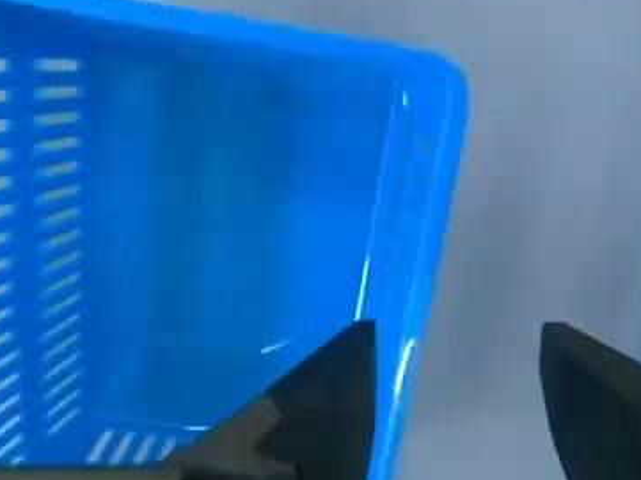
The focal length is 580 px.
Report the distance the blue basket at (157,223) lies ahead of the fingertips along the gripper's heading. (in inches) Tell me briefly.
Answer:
3 in forward.
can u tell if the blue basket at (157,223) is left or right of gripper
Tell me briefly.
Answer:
Left!
